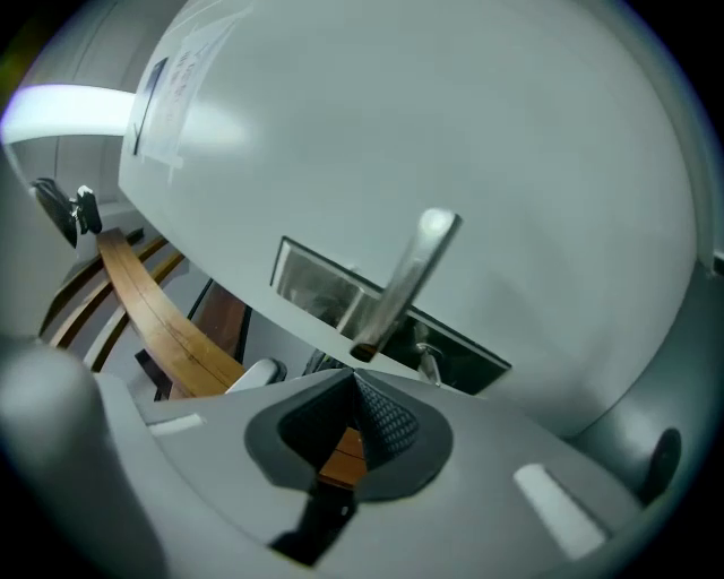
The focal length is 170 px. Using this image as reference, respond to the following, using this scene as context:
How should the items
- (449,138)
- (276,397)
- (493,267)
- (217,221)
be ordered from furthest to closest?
1. (217,221)
2. (493,267)
3. (449,138)
4. (276,397)

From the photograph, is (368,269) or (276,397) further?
(368,269)

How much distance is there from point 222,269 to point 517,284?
1.268 feet

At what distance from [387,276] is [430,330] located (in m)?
0.079

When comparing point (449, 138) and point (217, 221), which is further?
point (217, 221)

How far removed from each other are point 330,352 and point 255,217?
199 mm

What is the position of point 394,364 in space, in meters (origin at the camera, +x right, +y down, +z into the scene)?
(0.041, 0.102, 0.212)

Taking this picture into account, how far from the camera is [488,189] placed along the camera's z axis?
0.407 feet

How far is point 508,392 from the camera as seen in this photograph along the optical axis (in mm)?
203

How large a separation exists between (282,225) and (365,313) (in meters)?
0.135

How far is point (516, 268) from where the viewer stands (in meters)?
0.143

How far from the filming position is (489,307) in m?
0.164

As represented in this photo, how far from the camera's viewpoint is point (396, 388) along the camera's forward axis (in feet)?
0.262

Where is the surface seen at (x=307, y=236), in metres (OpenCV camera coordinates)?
(-0.059, -0.054, 0.172)

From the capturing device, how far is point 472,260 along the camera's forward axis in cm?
15.1

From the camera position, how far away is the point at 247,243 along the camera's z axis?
0.622 ft

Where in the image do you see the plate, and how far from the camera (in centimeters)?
[311, 284], 18.7 centimeters

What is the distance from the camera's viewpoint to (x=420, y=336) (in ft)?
0.613
